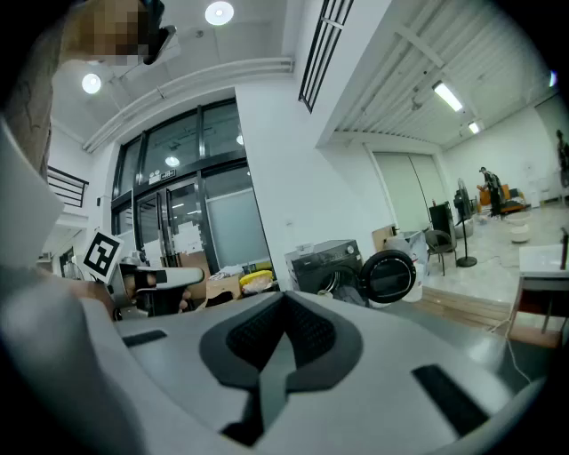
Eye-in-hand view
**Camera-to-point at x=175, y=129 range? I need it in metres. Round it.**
Estimated at 2.2 meters.

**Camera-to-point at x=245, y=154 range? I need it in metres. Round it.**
Estimated at 2.2 meters.

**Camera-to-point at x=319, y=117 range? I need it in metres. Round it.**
Estimated at 1.6 meters.

